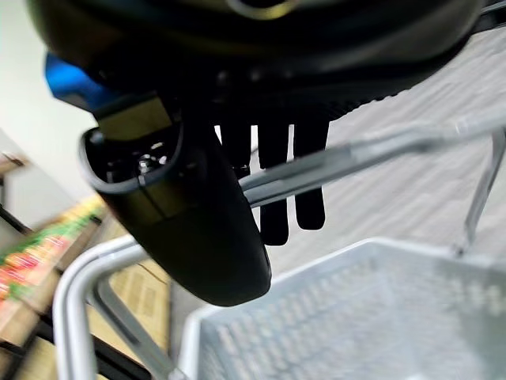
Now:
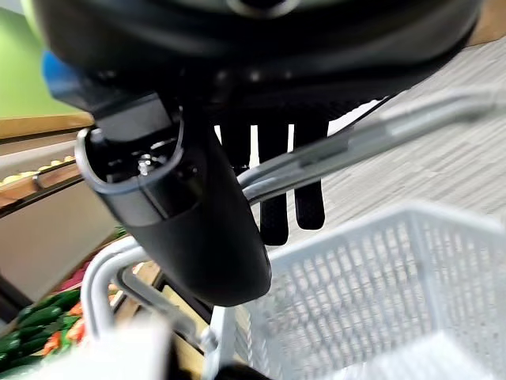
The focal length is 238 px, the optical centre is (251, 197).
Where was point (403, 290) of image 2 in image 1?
[284, 314]
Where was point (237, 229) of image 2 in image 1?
on the gripper
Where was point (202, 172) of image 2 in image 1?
on the gripper
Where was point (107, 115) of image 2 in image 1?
on the gripper
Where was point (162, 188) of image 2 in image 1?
on the gripper
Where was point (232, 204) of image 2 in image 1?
on the gripper
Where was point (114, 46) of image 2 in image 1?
on the gripper
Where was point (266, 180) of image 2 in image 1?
moved
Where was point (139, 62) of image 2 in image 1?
on the gripper
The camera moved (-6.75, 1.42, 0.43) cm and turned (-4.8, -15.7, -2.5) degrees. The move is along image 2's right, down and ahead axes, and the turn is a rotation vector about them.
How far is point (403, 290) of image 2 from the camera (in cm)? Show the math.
Same point in image 1: (284, 314)
Lens distortion: small
Without the rotation = (284, 314) rotated by (4.8, 15.7, 2.5) degrees = (347, 301)
Disparity in x = 347 - 403 = -56 px
Pixels from centre = 347 - 251 = 96 px
Depth = (focal length * move right - pixels from centre * move ahead) / disparity = (238 * (-6.75) - 96 * 0.43) / (-56) = (-1606.5 - 41.28) / (-56) = -1647.78 / (-56) = 29.4 cm
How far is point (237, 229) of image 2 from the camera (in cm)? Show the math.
Same point in image 1: it moves with the camera, so can't triangulate
Depth ≈ 7.1 cm
